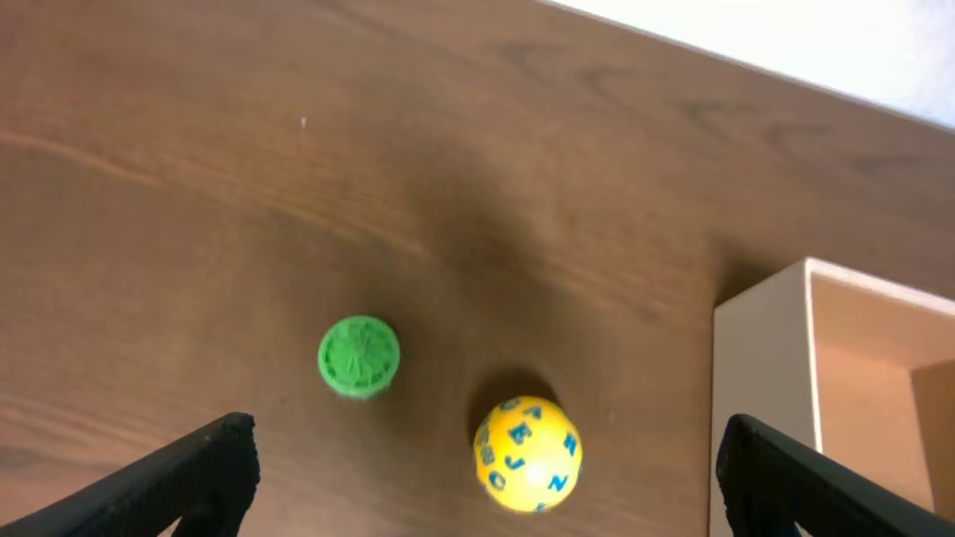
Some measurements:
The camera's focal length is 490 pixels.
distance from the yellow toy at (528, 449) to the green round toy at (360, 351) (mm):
123
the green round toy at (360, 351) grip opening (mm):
51
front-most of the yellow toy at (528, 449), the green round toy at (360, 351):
yellow toy
